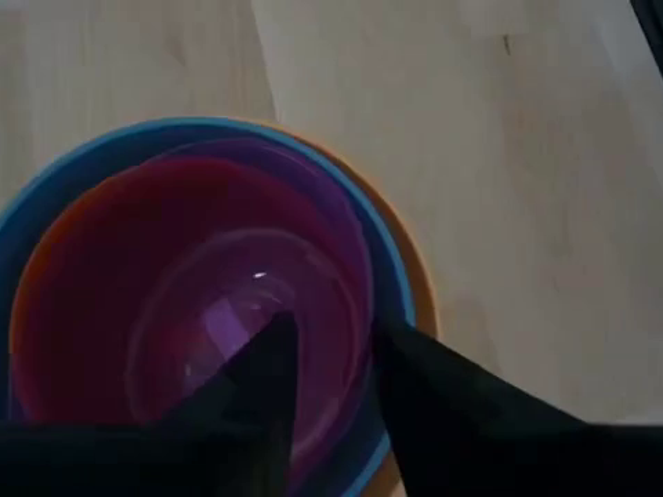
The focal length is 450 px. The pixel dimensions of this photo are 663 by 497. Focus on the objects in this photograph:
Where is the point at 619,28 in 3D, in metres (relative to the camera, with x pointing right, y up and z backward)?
(0.184, 0.141, -0.300)

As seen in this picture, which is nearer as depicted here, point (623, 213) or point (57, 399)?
point (57, 399)

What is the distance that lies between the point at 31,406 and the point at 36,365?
0.013m

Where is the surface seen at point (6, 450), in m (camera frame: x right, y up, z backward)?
(-0.026, -0.016, -0.033)

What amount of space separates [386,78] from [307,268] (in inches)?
5.83

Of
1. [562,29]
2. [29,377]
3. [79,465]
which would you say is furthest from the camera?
[562,29]

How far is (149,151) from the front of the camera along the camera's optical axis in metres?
0.155

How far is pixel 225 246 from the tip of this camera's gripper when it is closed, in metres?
0.081

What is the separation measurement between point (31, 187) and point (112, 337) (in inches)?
2.39

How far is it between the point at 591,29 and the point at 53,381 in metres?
0.352

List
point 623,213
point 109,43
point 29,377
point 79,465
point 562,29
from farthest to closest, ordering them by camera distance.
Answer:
point 562,29
point 623,213
point 109,43
point 29,377
point 79,465

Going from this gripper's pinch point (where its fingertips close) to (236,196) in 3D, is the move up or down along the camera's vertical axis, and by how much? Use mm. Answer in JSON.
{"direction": "up", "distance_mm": 40}

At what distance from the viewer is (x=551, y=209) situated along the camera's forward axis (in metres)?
0.260

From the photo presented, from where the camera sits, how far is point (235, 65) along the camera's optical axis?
0.828 ft

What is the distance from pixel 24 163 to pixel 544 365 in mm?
290

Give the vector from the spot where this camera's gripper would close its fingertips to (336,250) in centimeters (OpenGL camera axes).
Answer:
(0.0, 1.9, -5.3)

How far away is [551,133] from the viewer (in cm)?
27.2

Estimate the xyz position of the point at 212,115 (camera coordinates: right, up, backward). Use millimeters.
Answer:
(-66, 73, -242)

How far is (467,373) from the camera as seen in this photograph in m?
0.074

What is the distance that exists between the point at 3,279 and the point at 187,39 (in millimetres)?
175

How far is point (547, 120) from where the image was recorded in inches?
10.80

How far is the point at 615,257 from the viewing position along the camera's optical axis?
258 mm

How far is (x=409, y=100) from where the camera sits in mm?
263

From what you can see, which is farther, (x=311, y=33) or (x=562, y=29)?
(x=562, y=29)

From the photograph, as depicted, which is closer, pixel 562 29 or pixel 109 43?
pixel 109 43

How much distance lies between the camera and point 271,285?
17.7 centimetres

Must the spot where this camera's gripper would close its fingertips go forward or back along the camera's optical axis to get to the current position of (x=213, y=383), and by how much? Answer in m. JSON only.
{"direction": "back", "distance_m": 0.042}
